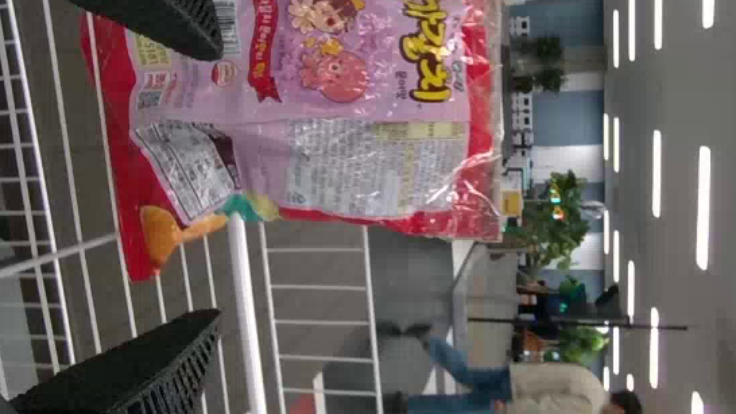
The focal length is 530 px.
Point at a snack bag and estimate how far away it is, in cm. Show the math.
Location: (347, 104)
Edge pixels: (108, 127), (500, 83)
Span in pixels = √((500 - 108)² + (127 - 83)²) = 394 px
True span ≈ 21.0 cm
Depth = focal length × true span / span in pixels = 530 × 21.0 / 394 = 28.2 cm
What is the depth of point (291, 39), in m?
0.261
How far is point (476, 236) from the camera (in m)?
0.326
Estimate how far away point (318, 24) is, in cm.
26.4
